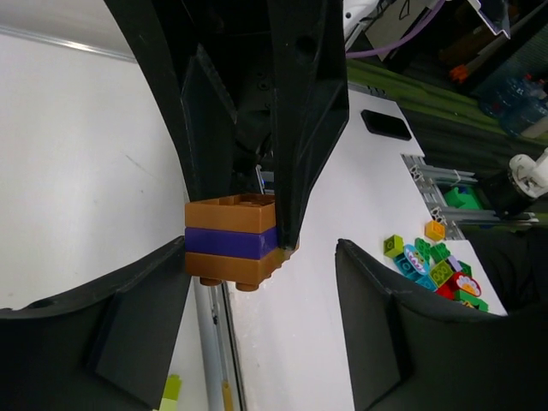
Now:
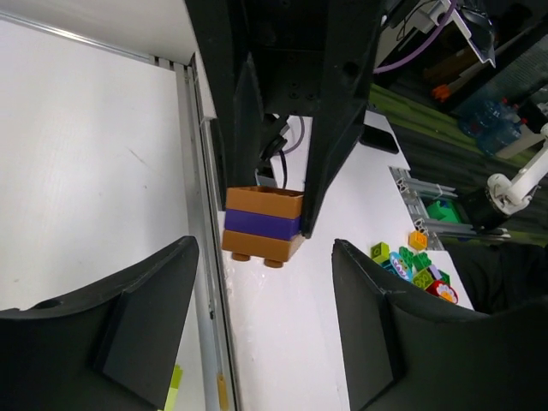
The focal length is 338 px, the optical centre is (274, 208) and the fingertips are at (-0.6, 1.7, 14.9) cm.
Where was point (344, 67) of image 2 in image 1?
[297, 43]
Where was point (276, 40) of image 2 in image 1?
[224, 26]
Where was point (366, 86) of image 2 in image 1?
[337, 65]
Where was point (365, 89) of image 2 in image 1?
[339, 69]
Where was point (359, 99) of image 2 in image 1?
[333, 81]
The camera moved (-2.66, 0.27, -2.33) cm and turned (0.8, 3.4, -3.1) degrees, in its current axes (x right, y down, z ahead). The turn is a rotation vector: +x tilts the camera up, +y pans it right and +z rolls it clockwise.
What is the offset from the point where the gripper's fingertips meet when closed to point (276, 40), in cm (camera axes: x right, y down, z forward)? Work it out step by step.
In image 1: (224, 26)
Lens distortion: small
Corrected for the turn = (224, 26) rotated by (-0.8, -3.4, 3.1) degrees = (214, 27)
Parallax in x = 214 - 276 = -62 px
Pixels from centre = 214 - 274 = -60 px
Depth = (focal length · move right - pixels from centre · move ahead) / parallax = (338 · (-2.66) - (-60) · (-2.33)) / (-62) = (-899.08 - 139.8) / (-62) = -1038.88 / (-62) = 16.8 cm
Right of the camera = (x - centre x) · depth / focal length = (276 - 274) · 16.8 / 338 = 0.1 cm
Down from the camera = (y - centre y) · depth / focal length = (40 - 208) · 16.8 / 338 = -8.4 cm
From the fingertips = (right, down, depth) - fingertips = (0.1, -8.4, 16.8) - (-0.6, 1.7, 14.9) = (0.7, -10.1, 1.9) cm
If I closed now, would that point be between the fingertips? no
